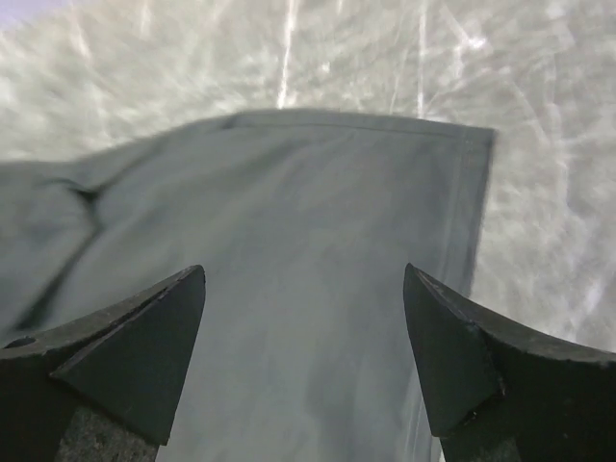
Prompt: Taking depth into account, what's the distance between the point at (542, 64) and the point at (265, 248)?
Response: 25.8 centimeters.

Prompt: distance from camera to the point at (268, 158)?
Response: 32.6 centimeters.

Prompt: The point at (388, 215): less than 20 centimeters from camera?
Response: No.

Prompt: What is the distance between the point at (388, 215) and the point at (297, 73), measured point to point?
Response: 14.3 centimeters.

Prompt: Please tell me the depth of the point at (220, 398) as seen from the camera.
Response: 33.2 centimeters.

